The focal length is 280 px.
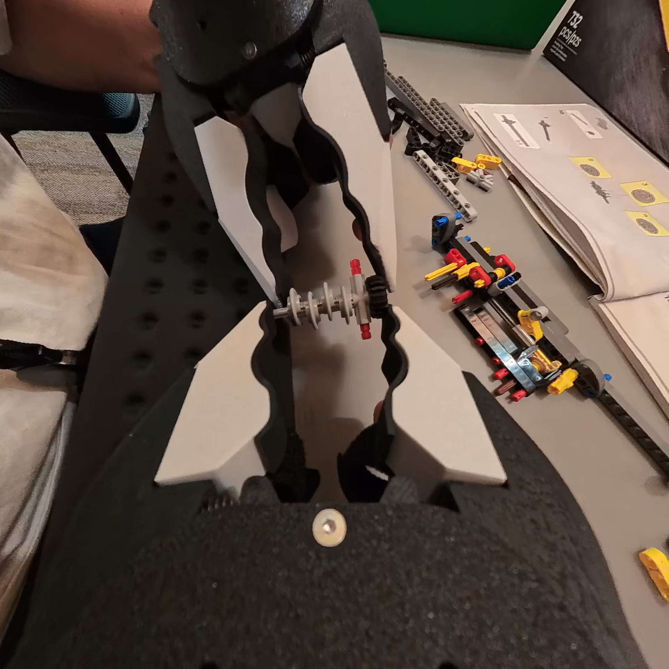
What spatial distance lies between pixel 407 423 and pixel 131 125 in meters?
0.395

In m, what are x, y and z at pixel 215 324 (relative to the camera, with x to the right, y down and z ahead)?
(-0.064, -0.005, 0.152)

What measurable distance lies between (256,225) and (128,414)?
0.347 ft

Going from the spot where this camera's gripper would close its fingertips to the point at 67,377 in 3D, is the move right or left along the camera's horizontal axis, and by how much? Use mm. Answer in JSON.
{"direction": "left", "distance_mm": 144}

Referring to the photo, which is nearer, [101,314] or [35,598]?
[35,598]

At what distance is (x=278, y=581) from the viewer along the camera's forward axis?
1.71 inches

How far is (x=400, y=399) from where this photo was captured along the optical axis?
8.0cm

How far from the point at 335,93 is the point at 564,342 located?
8.09 inches

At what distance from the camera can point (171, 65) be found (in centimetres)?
12.2

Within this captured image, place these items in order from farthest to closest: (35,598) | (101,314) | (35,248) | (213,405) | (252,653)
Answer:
(35,248), (101,314), (35,598), (213,405), (252,653)

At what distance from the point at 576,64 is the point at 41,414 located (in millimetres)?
645

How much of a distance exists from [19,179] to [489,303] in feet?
1.056

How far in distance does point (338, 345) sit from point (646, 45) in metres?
0.486

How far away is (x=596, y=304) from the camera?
0.217 m

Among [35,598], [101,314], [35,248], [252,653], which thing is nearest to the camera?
[252,653]

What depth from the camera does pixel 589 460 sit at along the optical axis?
0.170 m

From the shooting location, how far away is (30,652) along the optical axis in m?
0.040

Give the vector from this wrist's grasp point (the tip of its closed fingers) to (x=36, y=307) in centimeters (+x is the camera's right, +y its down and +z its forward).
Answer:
(-16.5, 0.0, 0.4)

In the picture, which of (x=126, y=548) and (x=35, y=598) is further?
(x=35, y=598)

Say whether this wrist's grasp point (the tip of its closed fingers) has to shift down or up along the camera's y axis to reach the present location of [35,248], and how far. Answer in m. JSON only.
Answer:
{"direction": "up", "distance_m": 0.036}

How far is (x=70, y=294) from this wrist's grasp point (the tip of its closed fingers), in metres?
0.167

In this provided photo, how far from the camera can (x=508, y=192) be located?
26.5cm

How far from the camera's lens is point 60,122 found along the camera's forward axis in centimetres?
26.6

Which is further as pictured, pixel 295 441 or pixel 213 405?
pixel 295 441

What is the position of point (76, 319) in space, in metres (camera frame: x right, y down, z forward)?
(-0.158, -0.009, 0.172)

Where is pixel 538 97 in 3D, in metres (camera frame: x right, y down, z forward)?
(0.252, -0.292, 0.346)

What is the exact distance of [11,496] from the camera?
0.413ft
